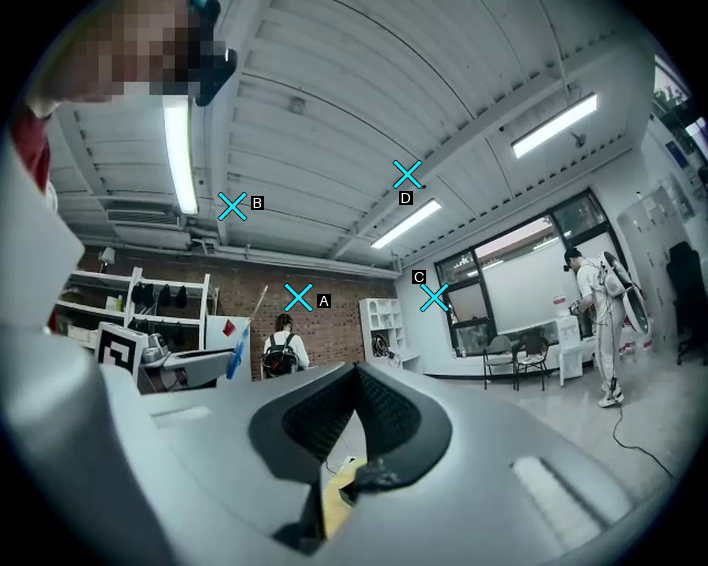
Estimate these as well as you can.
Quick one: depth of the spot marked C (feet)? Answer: About 11.1 ft.
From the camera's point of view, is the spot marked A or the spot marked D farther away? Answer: The spot marked A.
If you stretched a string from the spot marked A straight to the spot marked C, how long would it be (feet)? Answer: About 8.9 ft.
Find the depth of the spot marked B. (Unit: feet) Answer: About 5.7 ft.
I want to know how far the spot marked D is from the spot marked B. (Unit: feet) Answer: About 7.1 ft.
